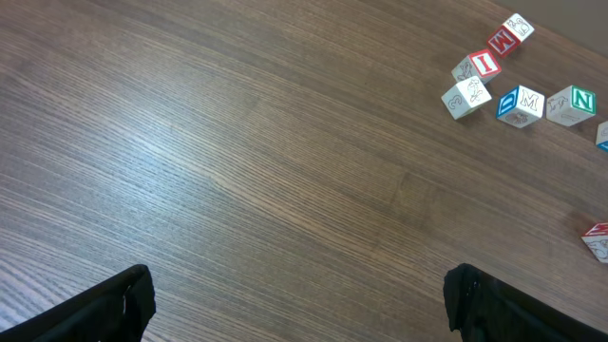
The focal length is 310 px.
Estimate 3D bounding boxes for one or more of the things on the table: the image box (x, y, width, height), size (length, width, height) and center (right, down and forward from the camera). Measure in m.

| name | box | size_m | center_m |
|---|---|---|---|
| white letter block | [442, 76, 49, 44] | [0.033, 0.029, 0.030] | [0.171, -0.076, 0.327] |

